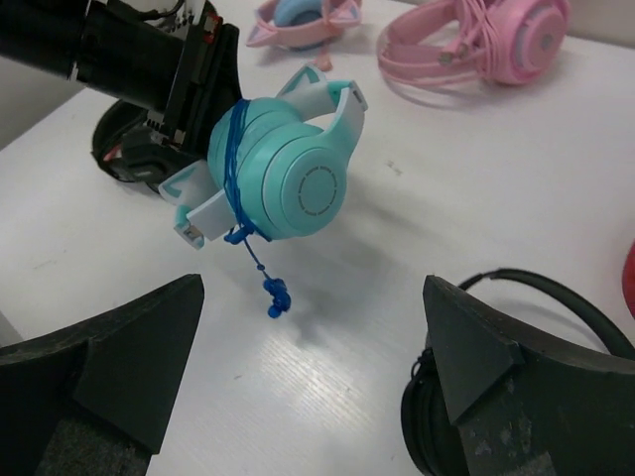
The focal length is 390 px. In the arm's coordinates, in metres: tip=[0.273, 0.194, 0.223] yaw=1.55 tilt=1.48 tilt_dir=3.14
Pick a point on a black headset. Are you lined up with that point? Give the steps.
Black headset: at (433, 441)
Spot straight below the gripper: (365, 400)
Offset right in the picture ≈ 0.047 m
Offset up in the picture ≈ -0.038 m
Picture right, in the arm's axes = (cos(yaw), sin(yaw)) = (cos(1.55), sin(1.55)) = (0.021, 1.000)
Picture up, in the arm's axes = (-sin(yaw), cos(yaw)) = (-1.000, 0.021)
Move = offset right * picture right + offset up * picture up = 0.047 * (0.021, 1.000) + (-0.038) * (-1.000, 0.021) = (0.039, 0.046) m
Goal = tip + move = (0.273, 0.194) + (0.039, 0.046) = (0.312, 0.240) m
Length of the move = sqrt(0.039^2 + 0.046^2) = 0.060 m
Lined up (within 0.02 m)? 0.060 >= 0.02, so no
